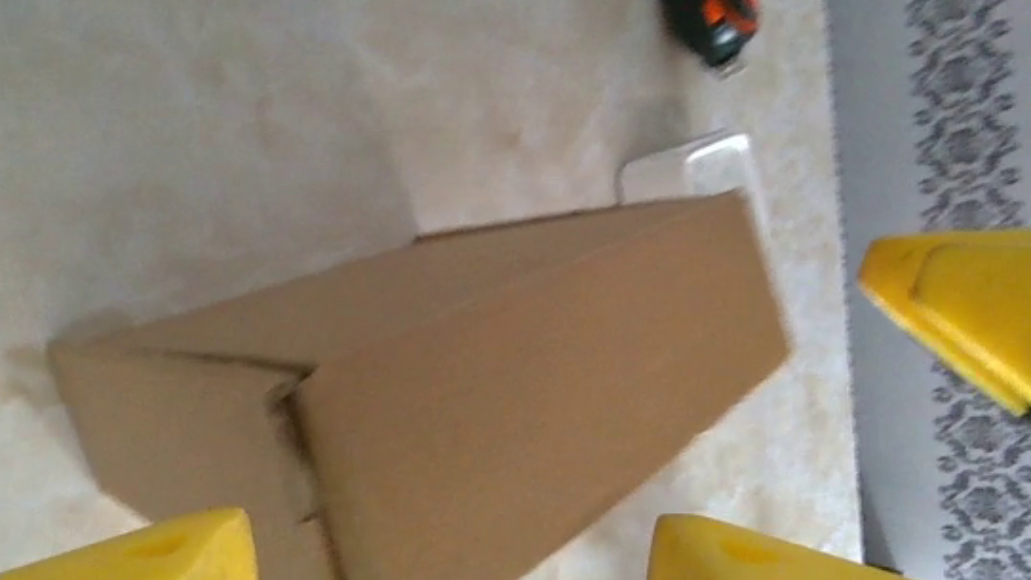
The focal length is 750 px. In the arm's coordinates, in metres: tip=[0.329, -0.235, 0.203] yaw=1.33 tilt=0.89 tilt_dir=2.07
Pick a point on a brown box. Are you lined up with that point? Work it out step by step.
Brown box: at (423, 413)
Going straight down, the gripper lands at: (265, 494)
Error right in the picture ≈ 0.021 m
Error up in the picture ≈ 0.013 m
Picture right, in the arm's axes = (cos(yaw), sin(yaw)) = (cos(1.33), sin(1.33)) = (0.238, 0.971)
Picture up, in the arm's axes = (-sin(yaw), cos(yaw)) = (-0.971, 0.238)
Move = error right × picture right + error up × picture up = 0.021 × (0.238, 0.971) + 0.013 × (-0.971, 0.238) = (-0.008, 0.023) m
Goal = tip + move = (0.329, -0.235) + (-0.008, 0.023) = (0.321, -0.212) m
Length of the move = √((-0.008)² + 0.023²) = 0.024 m
Lined up (within 0.02 m)? 0.024 ≥ 0.02, so no
